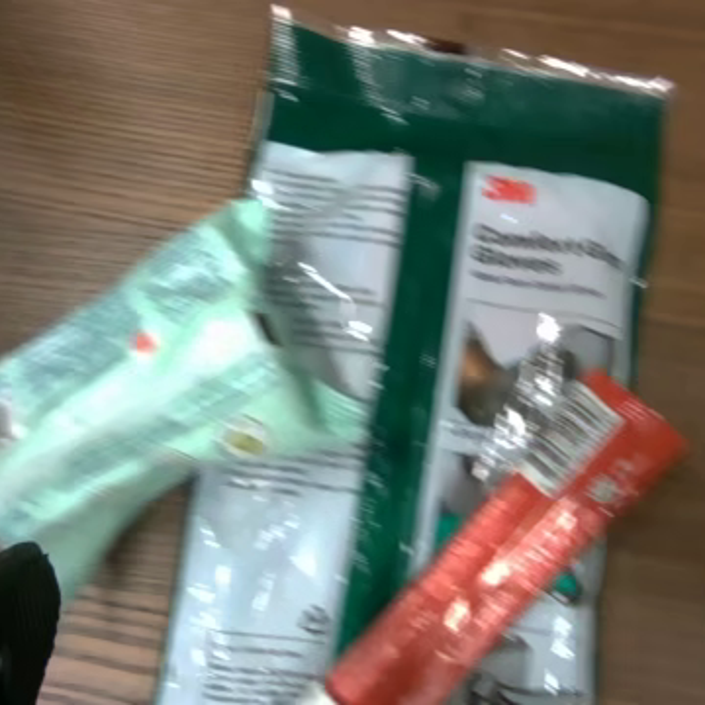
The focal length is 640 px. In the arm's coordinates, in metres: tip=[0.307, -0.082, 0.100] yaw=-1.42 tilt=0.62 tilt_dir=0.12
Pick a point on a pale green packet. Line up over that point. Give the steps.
Pale green packet: at (149, 392)
Spot straight below the gripper: (380, 514)
Offset right in the image ≈ -0.063 m
Offset up in the image ≈ 0.036 m
Image right, in the arm's axes = (cos(yaw), sin(yaw)) = (cos(-1.42), sin(-1.42)) = (0.150, -0.989)
Image up, in the arm's axes = (-sin(yaw), cos(yaw)) = (0.989, 0.150)
Move = offset right × image right + offset up × image up = -0.063 × (0.150, -0.989) + 0.036 × (0.989, 0.150) = (0.026, 0.068) m
New position = tip + move = (0.307, -0.082) + (0.026, 0.068) = (0.333, -0.014) m
Distance to move = √(0.026² + 0.068²) = 0.073 m
Lined up before the move (within 0.02 m)? 0.073 ≥ 0.02, so no
